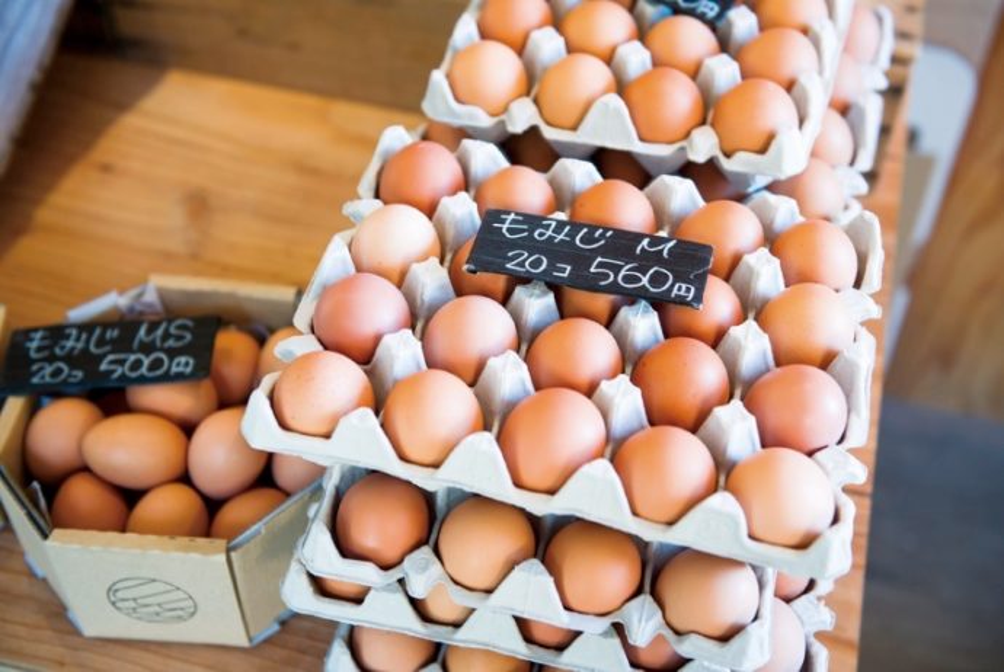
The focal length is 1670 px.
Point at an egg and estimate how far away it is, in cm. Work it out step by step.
Position in the image: (783, 496)
Opposite edges: (739, 463), (825, 530)
Size in the image = sqrt((825 - 739)**2 + (530 - 463)**2) = 109 px
Physical size ~ 4.3 cm
Distance from the camera = focal length * physical size / size in the image = 1670 * 4.3 / 109 = 65.9 cm
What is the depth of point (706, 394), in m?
0.708
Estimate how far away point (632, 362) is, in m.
0.737
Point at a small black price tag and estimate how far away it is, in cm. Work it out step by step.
Position in the image: (591, 256)
Opposite edges: (475, 239), (704, 277)
Size in the image = sqrt((704 - 475)**2 + (277 - 239)**2) = 232 px
Physical size ~ 10.2 cm
Distance from the camera = focal length * physical size / size in the image = 1670 * 10.2 / 232 = 73.4 cm
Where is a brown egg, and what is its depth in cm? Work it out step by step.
Position in the image: (136, 450)
Opposite edges: (80, 447), (184, 454)
Size in the image = sqrt((184 - 80)**2 + (454 - 447)**2) = 104 px
Physical size ~ 5.2 cm
Distance from the camera = focal length * physical size / size in the image = 1670 * 5.2 / 104 = 83.5 cm
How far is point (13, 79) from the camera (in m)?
1.011
